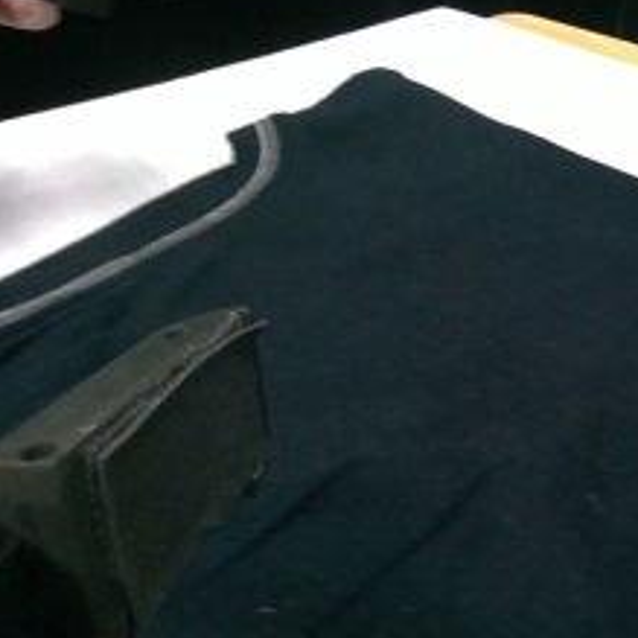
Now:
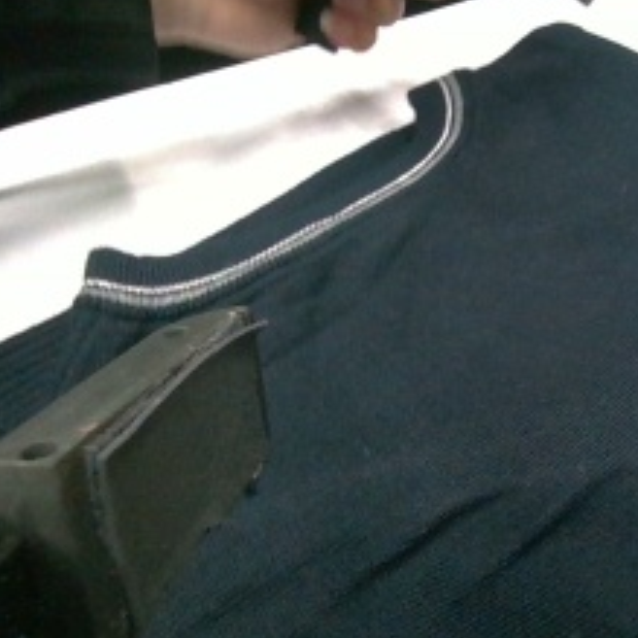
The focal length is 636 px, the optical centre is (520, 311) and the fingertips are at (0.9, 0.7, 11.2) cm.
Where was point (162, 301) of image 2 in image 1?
out of view
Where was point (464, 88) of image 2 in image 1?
[281, 131]
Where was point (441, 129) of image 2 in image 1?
[254, 169]
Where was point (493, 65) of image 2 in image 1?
[311, 109]
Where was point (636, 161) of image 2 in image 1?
[435, 195]
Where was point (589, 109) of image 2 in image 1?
[399, 149]
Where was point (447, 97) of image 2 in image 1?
[263, 139]
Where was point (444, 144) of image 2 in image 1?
[256, 182]
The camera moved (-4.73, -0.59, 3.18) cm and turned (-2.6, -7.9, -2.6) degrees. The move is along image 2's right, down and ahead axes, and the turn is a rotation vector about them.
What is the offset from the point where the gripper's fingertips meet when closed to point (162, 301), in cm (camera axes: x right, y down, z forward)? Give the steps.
Same point in image 1: out of view, so can't triangulate
Depth by eye: about 20.5 cm
Right of the camera = (x - centre x) * depth / focal length = (162 - 520) * 20.5 / 636 = -11.5 cm
Down from the camera = (y - centre y) * depth / focal length = (301 - 311) * 20.5 / 636 = -0.3 cm
From the fingertips = (right, down, depth) - fingertips = (-11.5, -0.3, 20.5) - (0.9, 0.7, 11.2) = (-12.4, -1.0, 9.3) cm
Would closing now pinch that exact spot? no
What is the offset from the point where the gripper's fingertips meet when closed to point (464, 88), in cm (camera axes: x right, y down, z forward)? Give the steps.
Same point in image 1: (281, 131)
Lens distortion: small
Corrected for the turn = (281, 131) rotated by (2.6, 7.9, 2.6) degrees = (383, 99)
Parallax in x = 383 - 464 = -81 px
Pixels from centre = 383 - 520 = -137 px
Depth = (focal length * move right - pixels from centre * move ahead) / parallax = (636 * (-4.73) - (-137) * 3.18) / (-81) = (-3008.28 - (-435.66)) / (-81) = -2572.62 / (-81) = 31.8 cm
Right of the camera = (x - centre x) * depth / focal length = (464 - 520) * 31.8 / 636 = -2.8 cm
Down from the camera = (y - centre y) * depth / focal length = (88 - 311) * 31.8 / 636 = -11.2 cm
From the fingertips = (right, down, depth) - fingertips = (-2.8, -11.2, 31.8) - (0.9, 0.7, 11.2) = (-3.7, -11.9, 20.6) cm
Would closing now pinch that exact spot? no
